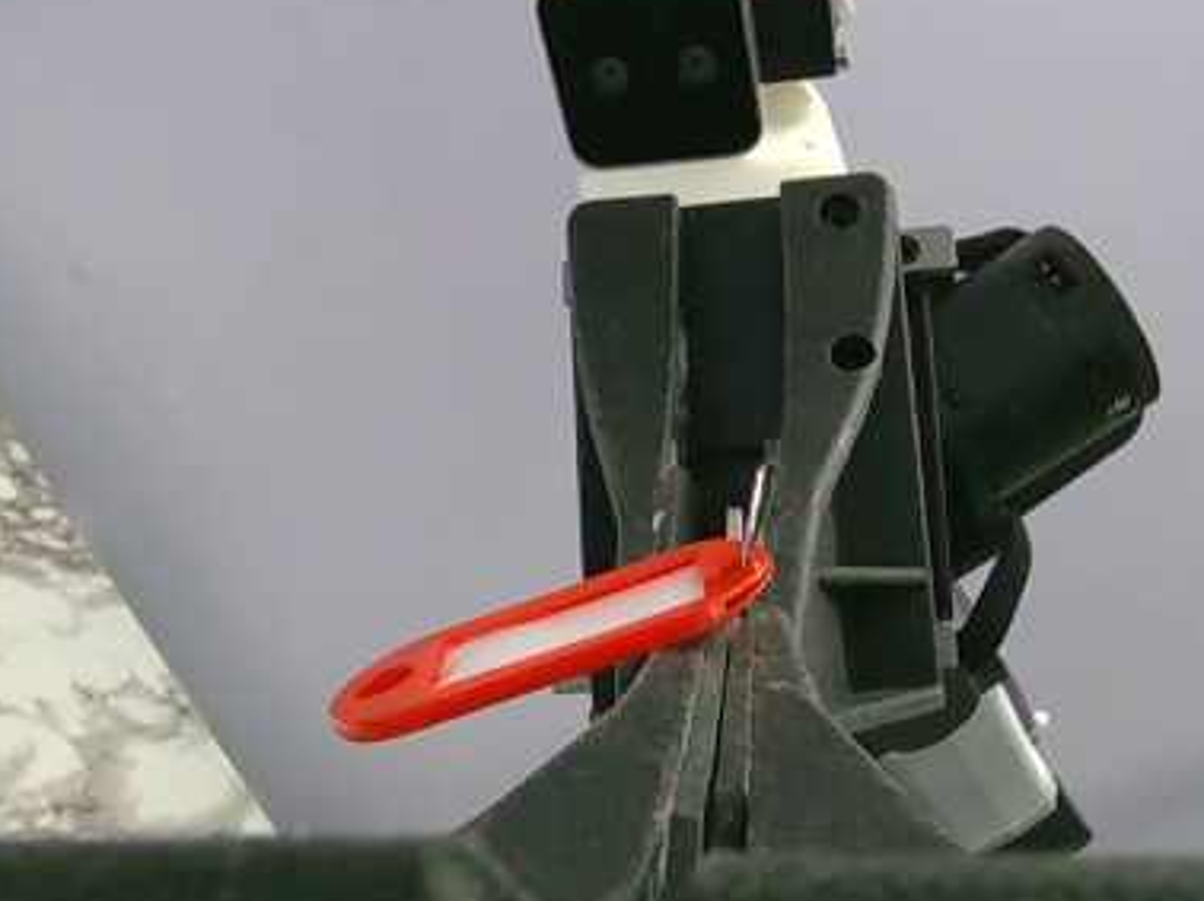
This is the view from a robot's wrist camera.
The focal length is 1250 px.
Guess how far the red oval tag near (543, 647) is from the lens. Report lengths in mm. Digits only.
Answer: 124
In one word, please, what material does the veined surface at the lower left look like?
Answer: Marble
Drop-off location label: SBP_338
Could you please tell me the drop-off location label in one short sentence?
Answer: The drop-off location label is SBP_338.
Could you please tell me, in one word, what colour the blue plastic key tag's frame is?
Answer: Red
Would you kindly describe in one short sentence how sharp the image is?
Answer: The image is a little soft, and the dark strip along the bottom edge is blurry.
